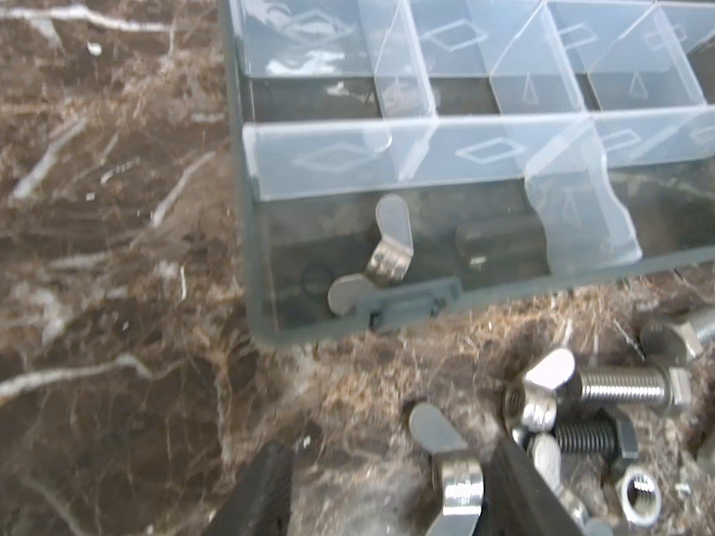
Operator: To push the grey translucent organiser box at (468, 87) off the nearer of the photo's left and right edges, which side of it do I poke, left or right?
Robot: left
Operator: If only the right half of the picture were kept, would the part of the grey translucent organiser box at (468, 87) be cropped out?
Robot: no
